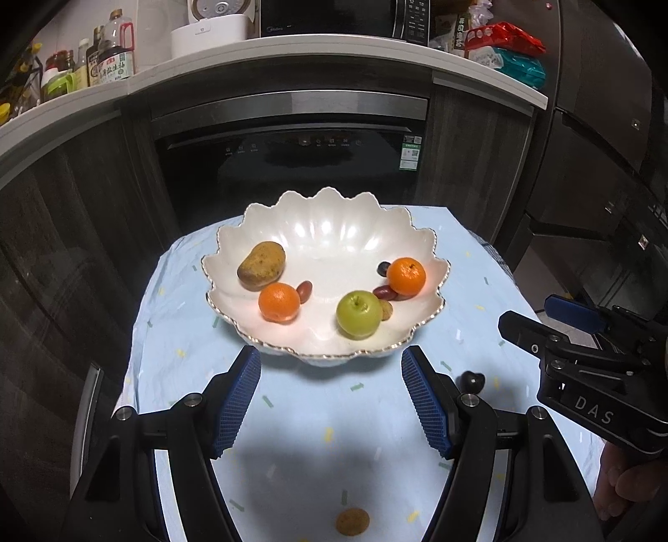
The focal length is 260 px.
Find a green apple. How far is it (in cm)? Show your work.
Pixel: (359, 314)
Endpoints: (343, 330), (376, 297)
Apparent size = sqrt((376 - 343)^2 + (330 - 297)^2) = 47 px
Actual size ≈ 4.7 cm
Distance = focal length * actual size / apparent size = 260 * 4.7 / 47 = 26.0 cm
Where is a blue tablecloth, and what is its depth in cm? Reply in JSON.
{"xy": [292, 417], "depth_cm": 21.7}
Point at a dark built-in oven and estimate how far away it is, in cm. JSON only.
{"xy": [288, 159], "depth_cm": 48.9}
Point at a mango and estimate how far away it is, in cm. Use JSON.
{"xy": [262, 266], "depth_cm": 30.2}
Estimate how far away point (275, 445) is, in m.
0.197
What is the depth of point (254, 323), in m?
0.269
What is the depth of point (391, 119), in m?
0.441
